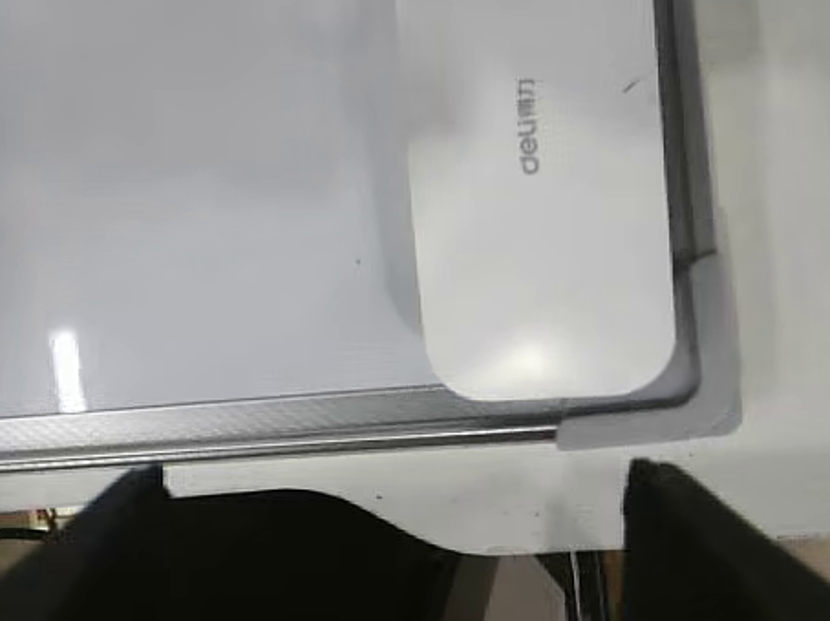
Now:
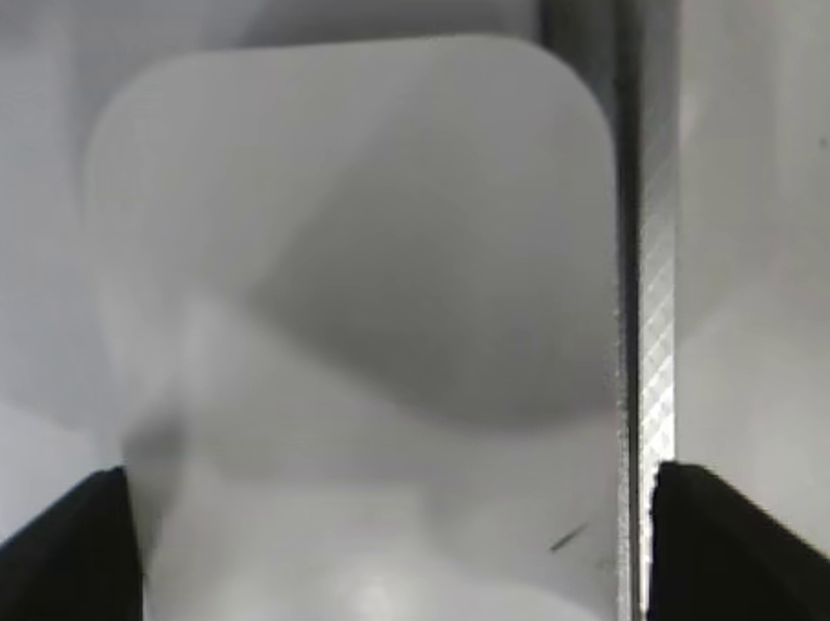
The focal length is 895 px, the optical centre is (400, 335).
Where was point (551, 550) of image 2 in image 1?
[623, 92]
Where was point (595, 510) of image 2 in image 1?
[645, 68]
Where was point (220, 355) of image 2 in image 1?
[451, 3]
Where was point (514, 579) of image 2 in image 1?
[603, 115]
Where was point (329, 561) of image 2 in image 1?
[503, 112]
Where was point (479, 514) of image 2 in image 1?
[583, 75]
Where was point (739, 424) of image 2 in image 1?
[754, 129]
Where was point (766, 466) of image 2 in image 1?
[776, 158]
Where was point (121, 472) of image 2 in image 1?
on the gripper
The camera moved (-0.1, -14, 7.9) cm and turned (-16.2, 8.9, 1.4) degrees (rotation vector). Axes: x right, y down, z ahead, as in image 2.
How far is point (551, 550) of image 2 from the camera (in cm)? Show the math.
In image 1: (623, 92)
Lens distortion: small
Without the rotation = (623, 92) rotated by (16.2, -8.9, -1.4) degrees = (488, -204)
Parallax in y = -204 - 550 = -754 px
Pixels from centre = -204 - 335 = -539 px
Depth = (focal length * move down - pixels from centre * move ahead) / parallax = (895 * (-14) - (-539) * 7.9) / (-754) = (-12530 - (-4258.1)) / (-754) = -8271.9 / (-754) = 11.0 cm
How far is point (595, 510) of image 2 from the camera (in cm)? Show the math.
In image 1: (645, 68)
Lens distortion: small
Without the rotation = (645, 68) rotated by (16.2, -8.9, -1.4) degrees = (512, -233)
Parallax in y = -233 - 510 = -743 px
Pixels from centre = -233 - 335 = -568 px
Depth = (focal length * move down - pixels from centre * move ahead) / parallax = (895 * (-14) - (-568) * 7.9) / (-743) = (-12530 - (-4487.2)) / (-743) = -8042.8 / (-743) = 10.8 cm
